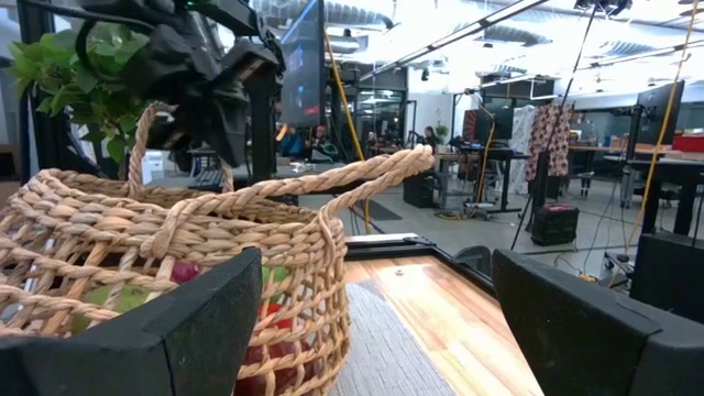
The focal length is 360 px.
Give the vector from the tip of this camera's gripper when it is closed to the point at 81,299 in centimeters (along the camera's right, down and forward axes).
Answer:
(-16.6, 4.0, 9.5)

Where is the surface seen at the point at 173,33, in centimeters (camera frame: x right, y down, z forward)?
(-18.2, -17.2, 36.4)

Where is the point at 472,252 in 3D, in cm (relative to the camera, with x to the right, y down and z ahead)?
(26.0, 11.2, 75.2)

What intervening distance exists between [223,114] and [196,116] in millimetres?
33

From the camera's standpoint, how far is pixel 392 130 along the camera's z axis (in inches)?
226.45

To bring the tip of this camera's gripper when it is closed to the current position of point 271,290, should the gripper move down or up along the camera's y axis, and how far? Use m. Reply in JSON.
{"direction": "down", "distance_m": 0.036}

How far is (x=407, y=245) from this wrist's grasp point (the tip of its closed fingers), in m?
0.76

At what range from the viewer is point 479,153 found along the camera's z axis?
481.2cm

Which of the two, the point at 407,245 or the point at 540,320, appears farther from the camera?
the point at 407,245

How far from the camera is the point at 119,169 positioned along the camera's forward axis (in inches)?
21.79

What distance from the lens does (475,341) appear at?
479 mm

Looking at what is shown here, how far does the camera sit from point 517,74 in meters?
5.57

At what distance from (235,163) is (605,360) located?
381 millimetres

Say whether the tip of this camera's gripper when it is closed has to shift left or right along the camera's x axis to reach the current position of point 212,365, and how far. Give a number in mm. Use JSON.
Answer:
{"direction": "left", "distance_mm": 39}

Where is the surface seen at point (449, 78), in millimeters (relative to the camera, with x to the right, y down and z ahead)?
(1601, -1950, 5704)

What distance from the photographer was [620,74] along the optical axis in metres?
5.27

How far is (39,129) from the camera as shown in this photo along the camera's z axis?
0.56 m

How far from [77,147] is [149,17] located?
1.189 feet

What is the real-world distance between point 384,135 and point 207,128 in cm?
547.9

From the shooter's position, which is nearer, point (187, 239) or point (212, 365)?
point (212, 365)

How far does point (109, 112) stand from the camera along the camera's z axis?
1.662 feet

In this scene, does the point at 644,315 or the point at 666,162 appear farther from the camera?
the point at 666,162

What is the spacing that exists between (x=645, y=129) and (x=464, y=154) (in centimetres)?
253.0

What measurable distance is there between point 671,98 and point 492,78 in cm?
362.2

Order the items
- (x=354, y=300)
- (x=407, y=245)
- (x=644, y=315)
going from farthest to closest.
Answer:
(x=407, y=245) → (x=354, y=300) → (x=644, y=315)

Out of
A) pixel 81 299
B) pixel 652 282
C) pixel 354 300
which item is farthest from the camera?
pixel 652 282

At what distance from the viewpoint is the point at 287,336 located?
0.710 feet
